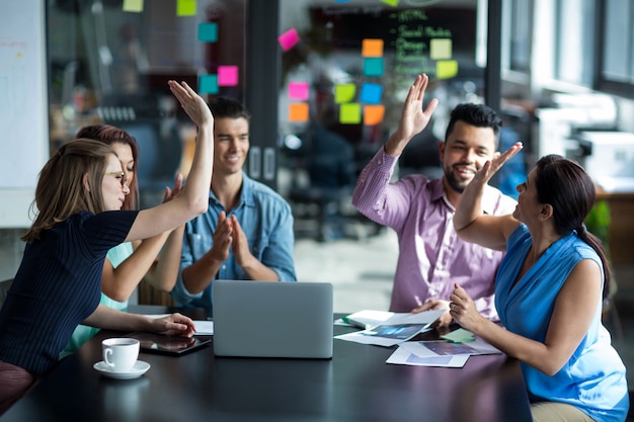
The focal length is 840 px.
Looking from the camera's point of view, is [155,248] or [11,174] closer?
[155,248]

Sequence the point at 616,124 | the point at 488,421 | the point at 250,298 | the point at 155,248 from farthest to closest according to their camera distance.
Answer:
the point at 616,124
the point at 155,248
the point at 250,298
the point at 488,421

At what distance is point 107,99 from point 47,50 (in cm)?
41

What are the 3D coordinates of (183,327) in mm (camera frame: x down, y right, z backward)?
(326, -373, -2359)

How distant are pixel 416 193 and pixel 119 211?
1333 millimetres

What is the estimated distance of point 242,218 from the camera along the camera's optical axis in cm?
314

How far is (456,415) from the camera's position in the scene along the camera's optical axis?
1.76m

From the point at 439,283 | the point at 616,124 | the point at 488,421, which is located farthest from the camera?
the point at 616,124

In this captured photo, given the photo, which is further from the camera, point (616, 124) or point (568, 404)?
point (616, 124)

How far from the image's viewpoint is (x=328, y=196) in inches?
215

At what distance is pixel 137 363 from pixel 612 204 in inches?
164

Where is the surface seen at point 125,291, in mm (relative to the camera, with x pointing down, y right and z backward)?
(243, -575, -2525)

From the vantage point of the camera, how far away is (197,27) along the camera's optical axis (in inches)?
173

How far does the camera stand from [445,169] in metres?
3.11

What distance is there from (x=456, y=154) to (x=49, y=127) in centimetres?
229

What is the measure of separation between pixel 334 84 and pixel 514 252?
7.15 ft

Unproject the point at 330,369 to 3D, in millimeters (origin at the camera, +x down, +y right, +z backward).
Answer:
(390, 34, -2068)

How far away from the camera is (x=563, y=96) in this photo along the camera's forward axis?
21.9 ft

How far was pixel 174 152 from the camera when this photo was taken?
15.2ft

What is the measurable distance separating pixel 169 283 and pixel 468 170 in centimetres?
113

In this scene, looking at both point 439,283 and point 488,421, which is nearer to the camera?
point 488,421

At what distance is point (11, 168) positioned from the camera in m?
4.21

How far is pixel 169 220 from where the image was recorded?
2184mm
